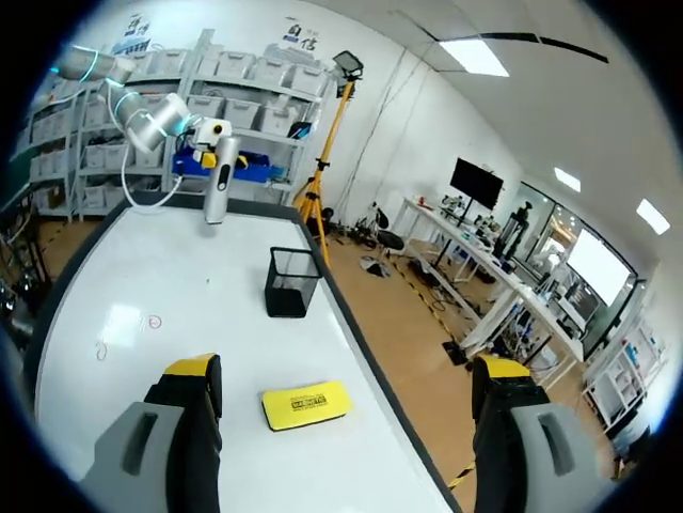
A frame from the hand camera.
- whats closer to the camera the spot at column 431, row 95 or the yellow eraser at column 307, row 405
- The yellow eraser at column 307, row 405 is closer.
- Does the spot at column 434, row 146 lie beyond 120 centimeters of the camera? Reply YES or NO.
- YES
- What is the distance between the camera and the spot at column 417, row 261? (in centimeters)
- The depth is 297.9 centimeters.
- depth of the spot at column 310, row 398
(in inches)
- Roughly 9.5 inches from the viewpoint.
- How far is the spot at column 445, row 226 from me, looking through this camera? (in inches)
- The camera is 76.2 inches from the spot at column 445, row 226.
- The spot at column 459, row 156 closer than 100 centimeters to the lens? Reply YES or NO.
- NO
